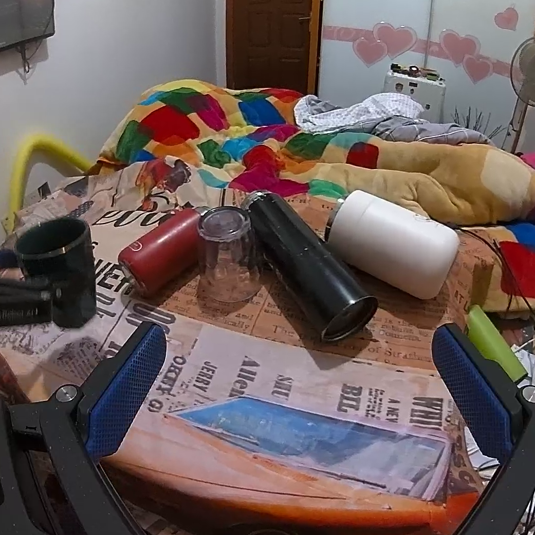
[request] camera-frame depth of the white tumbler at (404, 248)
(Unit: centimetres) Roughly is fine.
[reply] approx. 30cm
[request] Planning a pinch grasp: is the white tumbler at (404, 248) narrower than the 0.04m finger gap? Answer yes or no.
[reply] no
